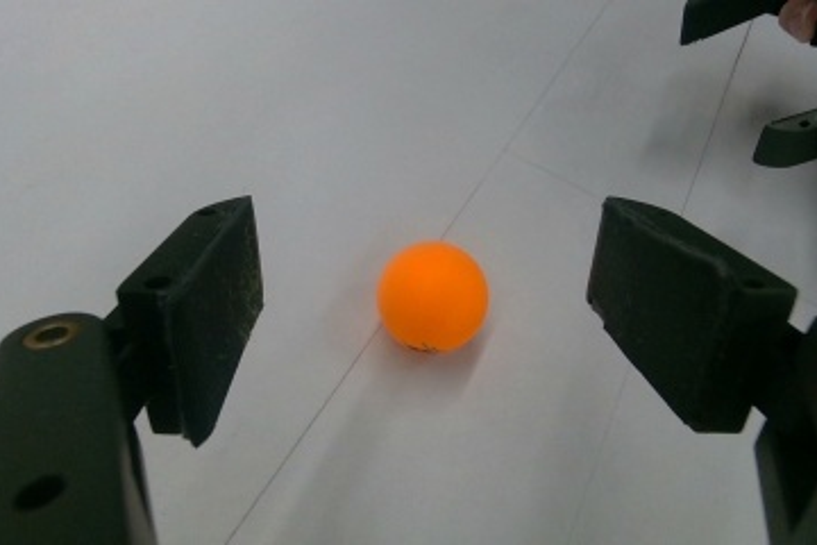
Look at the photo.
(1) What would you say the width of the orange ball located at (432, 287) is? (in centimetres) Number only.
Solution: 3.7
